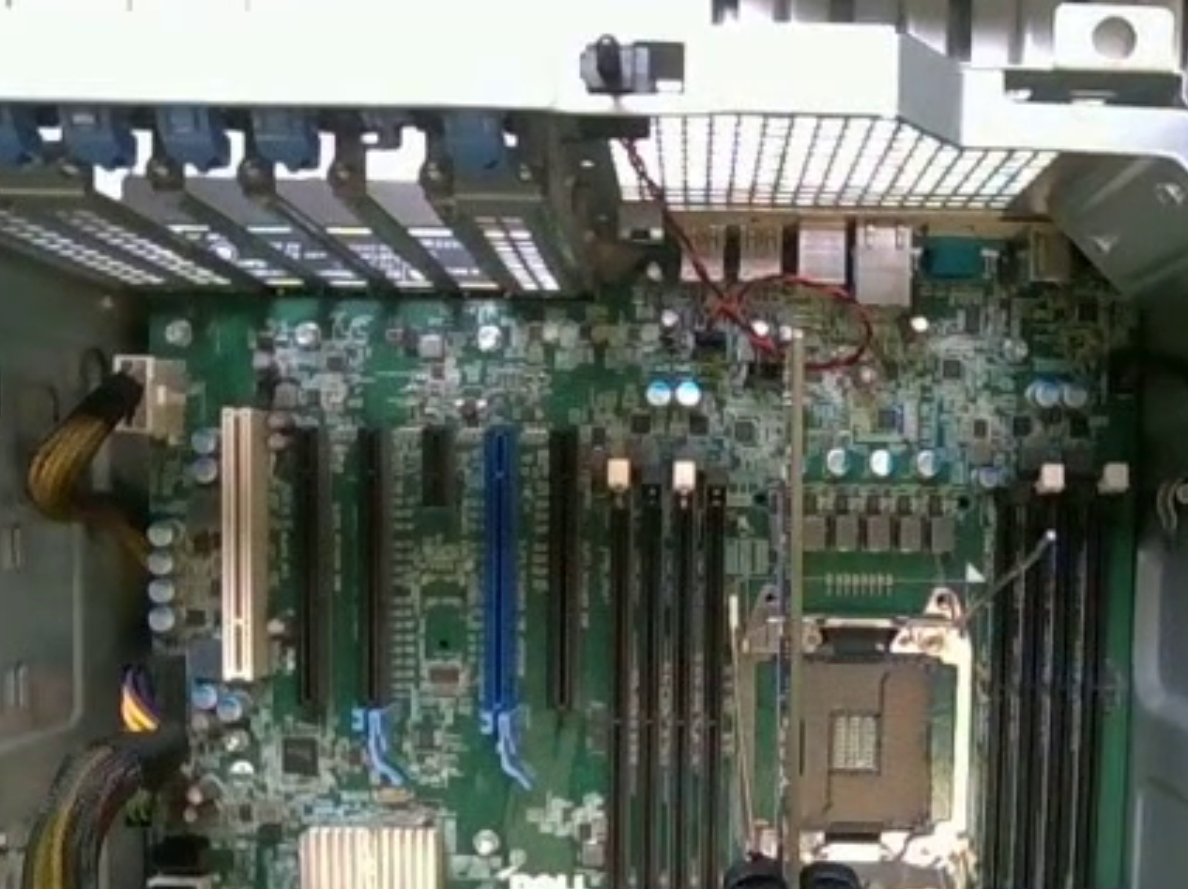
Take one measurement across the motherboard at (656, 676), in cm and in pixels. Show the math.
Physical span ≈ 30.7 cm
Edge pixels: (189, 714), (1127, 639)
Span in the image = √((1127 - 189)² + (714 - 639)²) = 941 px
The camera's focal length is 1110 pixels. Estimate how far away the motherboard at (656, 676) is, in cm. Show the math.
Distance = focal length · physical span / span in the image = 1110 · 30.7 / 941 = 36.2 cm
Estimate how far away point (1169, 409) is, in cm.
34.3
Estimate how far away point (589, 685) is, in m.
0.36
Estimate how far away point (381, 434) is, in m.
0.35
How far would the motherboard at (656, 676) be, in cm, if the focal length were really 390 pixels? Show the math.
Distance = focal length · physical span / span in the image = 390 · 30.7 / 941 = 12.7 cm
